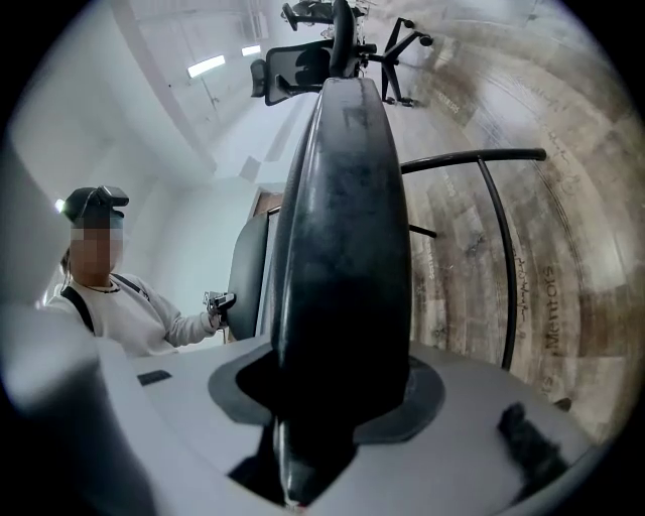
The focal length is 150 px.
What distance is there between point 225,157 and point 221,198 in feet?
3.63

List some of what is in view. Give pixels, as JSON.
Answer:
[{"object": "curved frame tube", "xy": [504, 242]}]

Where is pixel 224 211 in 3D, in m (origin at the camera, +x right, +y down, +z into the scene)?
(-1.361, -0.626, 1.786)

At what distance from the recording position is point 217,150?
2.29 meters

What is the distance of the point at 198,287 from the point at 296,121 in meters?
3.73

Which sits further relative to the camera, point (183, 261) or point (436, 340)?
point (183, 261)

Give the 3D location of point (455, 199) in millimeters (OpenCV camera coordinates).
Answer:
(446, -202, 413)

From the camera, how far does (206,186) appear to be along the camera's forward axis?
1.93 m

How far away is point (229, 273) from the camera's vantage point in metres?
1.52

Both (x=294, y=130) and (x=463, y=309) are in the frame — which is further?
(x=294, y=130)

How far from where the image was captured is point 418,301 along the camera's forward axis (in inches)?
23.83

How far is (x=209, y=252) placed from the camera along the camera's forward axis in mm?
1600

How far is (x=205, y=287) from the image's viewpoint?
1.46m

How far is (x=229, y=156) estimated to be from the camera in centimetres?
221.5

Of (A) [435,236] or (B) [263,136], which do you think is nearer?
(A) [435,236]

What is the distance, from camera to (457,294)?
0.39m

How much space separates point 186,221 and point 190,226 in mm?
162

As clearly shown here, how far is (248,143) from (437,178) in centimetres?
318.7
